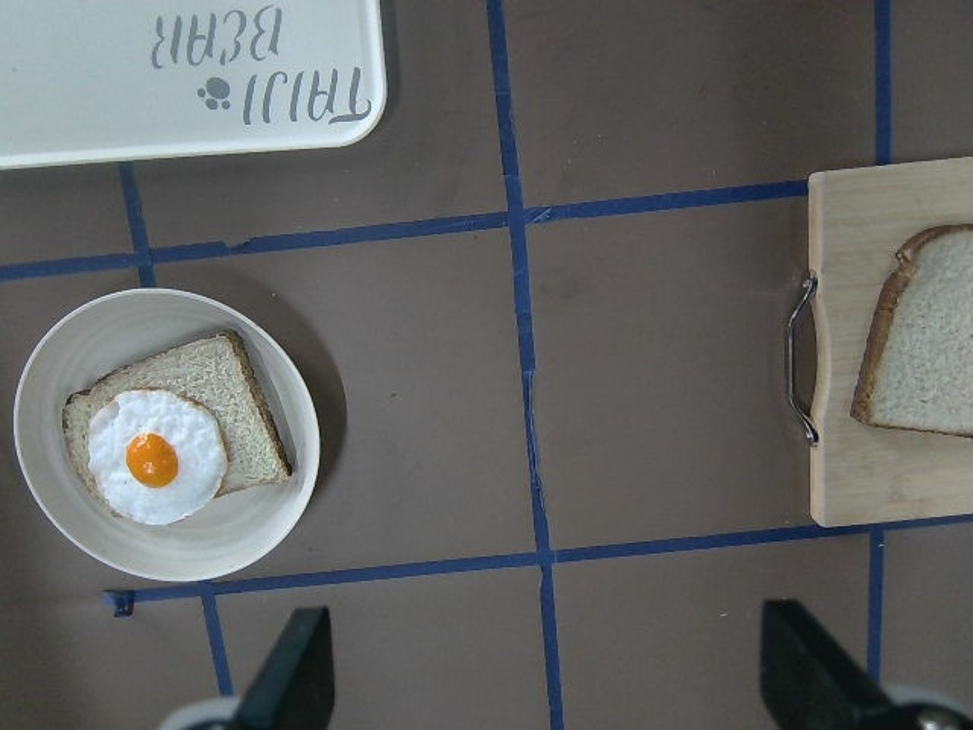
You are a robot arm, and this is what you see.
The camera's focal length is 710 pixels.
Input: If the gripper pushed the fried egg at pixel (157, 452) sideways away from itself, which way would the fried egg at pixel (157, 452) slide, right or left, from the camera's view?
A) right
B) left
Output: B)
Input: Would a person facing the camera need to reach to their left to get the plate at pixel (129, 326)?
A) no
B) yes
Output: A)
